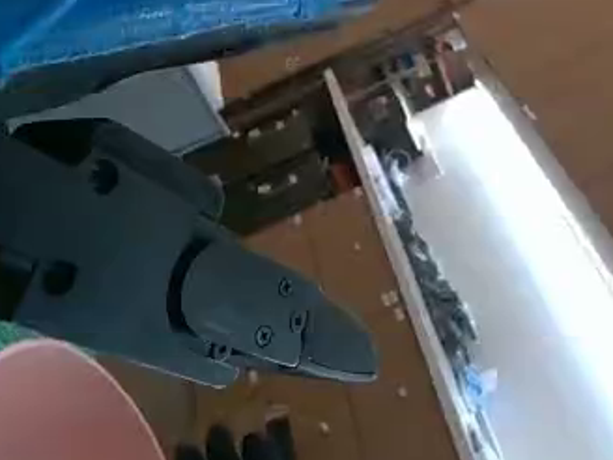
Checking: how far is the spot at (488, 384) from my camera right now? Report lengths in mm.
around 2488 mm

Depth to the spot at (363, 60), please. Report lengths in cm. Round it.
around 338 cm

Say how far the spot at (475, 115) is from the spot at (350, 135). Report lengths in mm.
around 617 mm

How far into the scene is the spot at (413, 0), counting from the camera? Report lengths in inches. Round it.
around 135 in

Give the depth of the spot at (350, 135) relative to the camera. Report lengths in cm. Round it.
around 310 cm

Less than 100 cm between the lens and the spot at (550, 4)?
no

